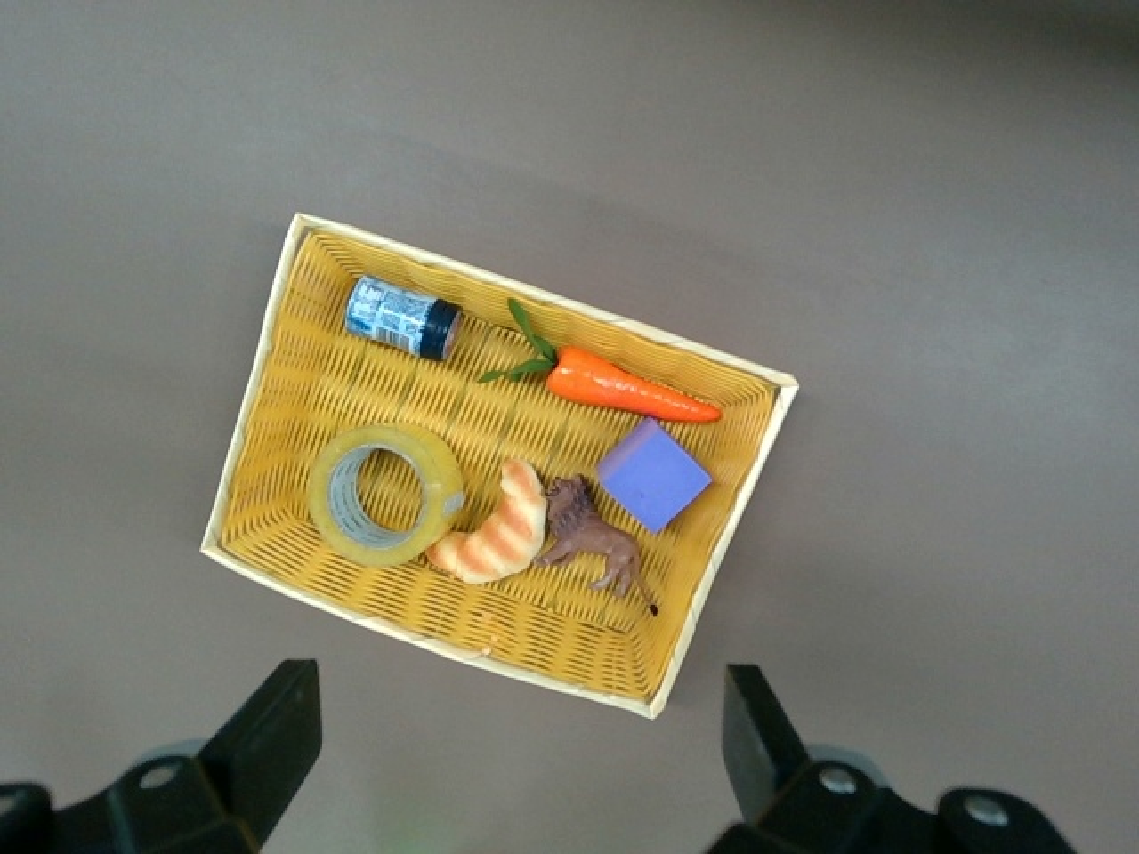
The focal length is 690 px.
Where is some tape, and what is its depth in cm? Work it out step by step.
Location: (342, 520)
Edge pixels: (308, 496), (463, 496)
Size in the image = 463 - 308 = 155 px
Real size ≈ 12.0 cm
Distance from the camera = focal length * real size / size in the image = 690 * 12.0 / 155 = 53.4 cm
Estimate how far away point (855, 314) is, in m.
0.564
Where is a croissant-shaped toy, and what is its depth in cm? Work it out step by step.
Location: (504, 547)
Edge pixels: (460, 577), (542, 484)
Size in the image = sqrt((542 - 460)^2 + (577 - 484)^2) = 124 px
Real size ≈ 10.2 cm
Distance from the camera = focal length * real size / size in the image = 690 * 10.2 / 124 = 56.8 cm
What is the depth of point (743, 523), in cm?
59.0
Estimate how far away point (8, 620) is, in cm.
61.4
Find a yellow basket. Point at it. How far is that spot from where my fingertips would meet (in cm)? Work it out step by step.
Where the fingertips would meet: at (528, 680), depth ≈ 16.4 cm
Yellow basket: at (536, 627), depth ≈ 58.0 cm
Forward = object depth - fingertip depth = 58.0 - 16.4 = 41.6 cm
Right of the fingertips ≈ -2.1 cm
Down from the fingertips ≈ 10.7 cm
Straight-line distance = sqrt(forward^2 + right^2 + down^2) = sqrt(41.6^2 + (-2.1)^2 + 10.7^2) = 43.0 cm
